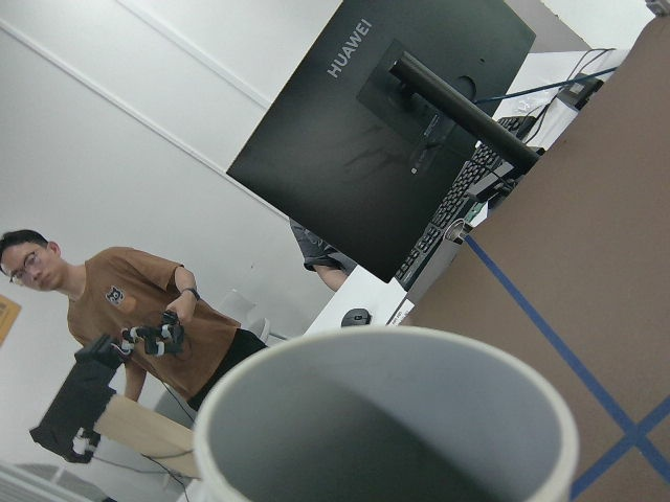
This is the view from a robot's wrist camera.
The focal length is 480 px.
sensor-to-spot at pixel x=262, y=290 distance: 279.8 centimeters
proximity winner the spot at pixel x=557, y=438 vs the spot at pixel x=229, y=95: the spot at pixel x=557, y=438
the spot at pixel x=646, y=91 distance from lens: 55.2 centimeters
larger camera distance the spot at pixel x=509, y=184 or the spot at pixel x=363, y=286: the spot at pixel x=363, y=286
